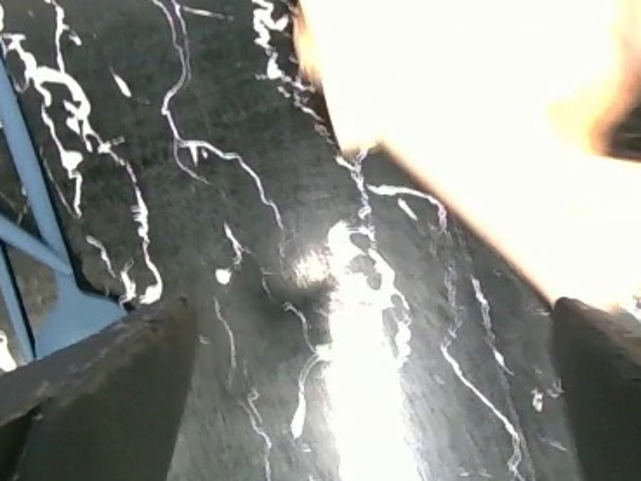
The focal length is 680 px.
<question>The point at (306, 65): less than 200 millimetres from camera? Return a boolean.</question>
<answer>False</answer>
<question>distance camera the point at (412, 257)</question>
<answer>About 32.0 centimetres from the camera.</answer>
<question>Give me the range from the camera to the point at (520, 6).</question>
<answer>33.5 centimetres from the camera.</answer>
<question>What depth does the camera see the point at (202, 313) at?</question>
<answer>Roughly 30.6 centimetres from the viewpoint.</answer>
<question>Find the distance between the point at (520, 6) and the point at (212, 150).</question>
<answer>That's roughly 17.1 centimetres.</answer>
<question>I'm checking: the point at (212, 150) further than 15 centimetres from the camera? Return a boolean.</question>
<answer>True</answer>
